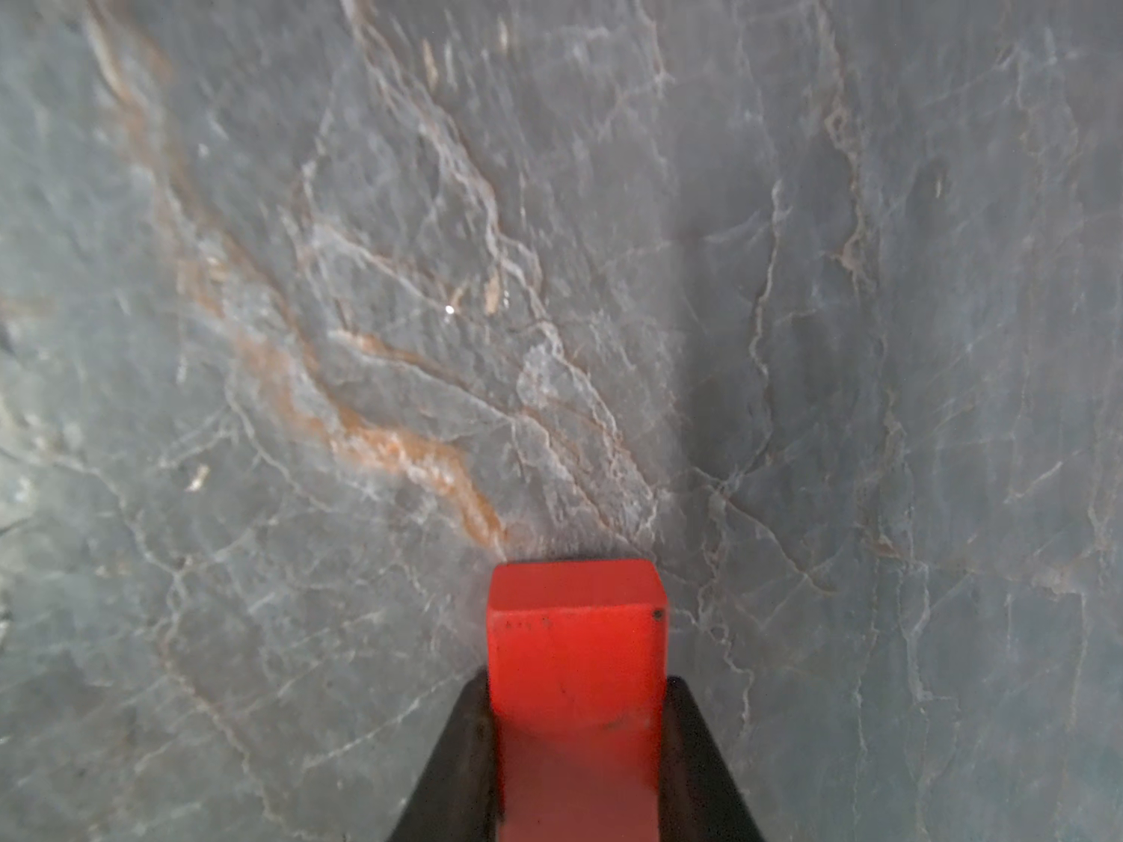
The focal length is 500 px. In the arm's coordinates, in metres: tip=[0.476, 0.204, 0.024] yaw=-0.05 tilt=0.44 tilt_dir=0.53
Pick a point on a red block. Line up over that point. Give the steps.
Red block: pixel (577, 622)
Going straight down, the gripper lands at: (581, 720)
Offset right in the image ≈ -0.004 m
Offset up in the image ≈ 0.026 m
Image right, in the arm's axes = (cos(yaw), sin(yaw)) = (cos(-0.05), sin(-0.05)) = (0.999, -0.050)
Image up, in the arm's axes = (-sin(yaw), cos(yaw)) = (0.050, 0.999)
Move = offset right × image right + offset up × image up = -0.004 × (0.999, -0.050) + 0.026 × (0.050, 0.999) = (-0.003, 0.026) m
Goal = tip + move = (0.476, 0.204) + (-0.003, 0.026) = (0.473, 0.230) m
Distance to move = √((-0.003)² + 0.026²) = 0.026 m
Lined up to begin with (within 0.02 m)? 0.026 ≥ 0.02, so no
